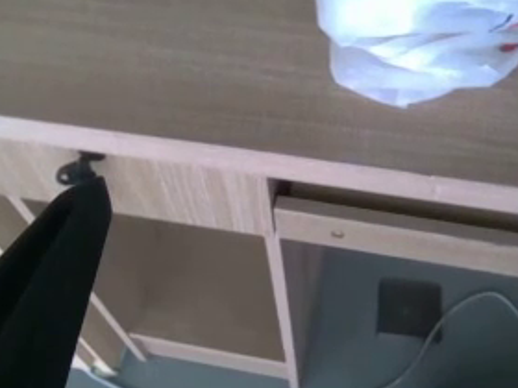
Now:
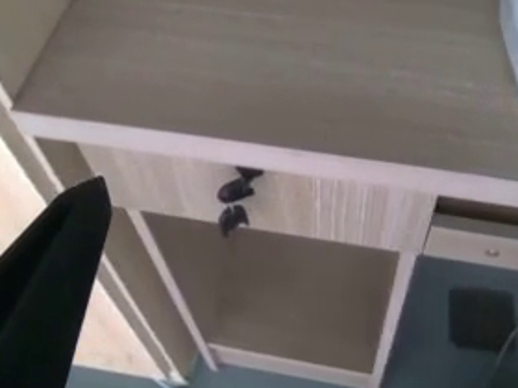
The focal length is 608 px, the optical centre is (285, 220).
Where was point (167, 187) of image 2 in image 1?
[26, 172]
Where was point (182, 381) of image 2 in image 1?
[109, 372]
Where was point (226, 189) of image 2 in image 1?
[64, 171]
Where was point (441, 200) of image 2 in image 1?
[275, 182]
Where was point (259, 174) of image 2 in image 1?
[101, 158]
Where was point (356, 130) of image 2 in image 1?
[176, 112]
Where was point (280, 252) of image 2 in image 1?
[205, 244]
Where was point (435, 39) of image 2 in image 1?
[269, 26]
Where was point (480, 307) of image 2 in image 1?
[406, 298]
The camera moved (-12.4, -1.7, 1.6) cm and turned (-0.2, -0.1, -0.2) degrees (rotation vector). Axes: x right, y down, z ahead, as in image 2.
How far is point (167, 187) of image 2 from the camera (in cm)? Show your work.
In image 1: (26, 172)
Lens distortion: small
Corrected for the turn = (26, 172) rotated by (0.2, 0.1, 0.2) degrees = (27, 169)
Disparity in x = 27 - 167 = -140 px
Pixels from centre = 27 - 285 = -258 px
Depth = (focal length * move right - pixels from centre * move ahead) / disparity = (608 * (-12.4) - (-258) * 1.6) / (-140) = (-7539.2 - (-412.8)) / (-140) = -7126.4 / (-140) = 50.9 cm
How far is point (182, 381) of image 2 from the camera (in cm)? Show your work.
In image 1: (109, 372)
Lens distortion: small
Corrected for the turn = (109, 372) rotated by (0.2, 0.1, 0.2) degrees = (110, 369)
Disparity in x = 110 - 182 = -72 px
Pixels from centre = 110 - 285 = -175 px
Depth = (focal length * move right - pixels from centre * move ahead) / disparity = (608 * (-12.4) - (-175) * 1.6) / (-72) = (-7539.2 - (-280)) / (-72) = -7259.2 / (-72) = 100.8 cm
